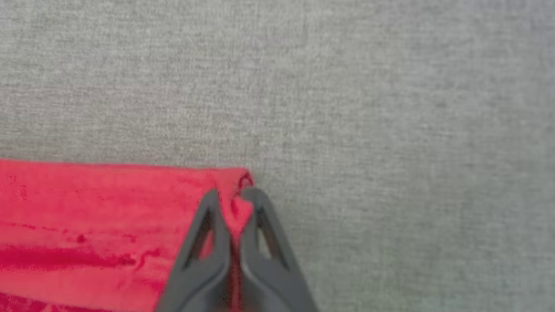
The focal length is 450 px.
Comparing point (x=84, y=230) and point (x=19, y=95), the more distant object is point (x=19, y=95).
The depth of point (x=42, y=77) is 166 mm.
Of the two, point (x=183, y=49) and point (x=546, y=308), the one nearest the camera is point (x=546, y=308).
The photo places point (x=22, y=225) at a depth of 140 mm.
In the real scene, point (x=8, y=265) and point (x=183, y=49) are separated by 97 mm, point to point.
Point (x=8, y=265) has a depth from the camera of 138 mm.
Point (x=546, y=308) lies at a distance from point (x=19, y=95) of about 194 mm.
